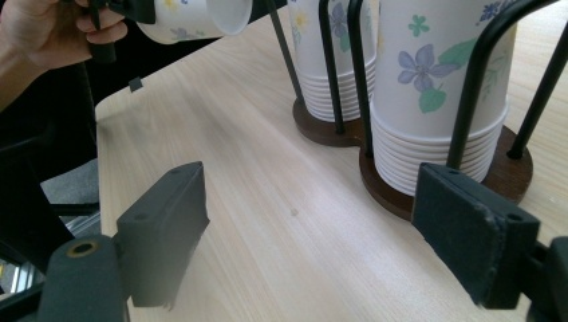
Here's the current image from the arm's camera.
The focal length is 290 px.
depth of pixel x=28, y=117: 371 millimetres
pixel x=488, y=212 range from camera: 67 millimetres
distance pixel x=28, y=117 to pixel x=148, y=254: 432 millimetres
camera-to-pixel x=395, y=271 distance: 170 millimetres
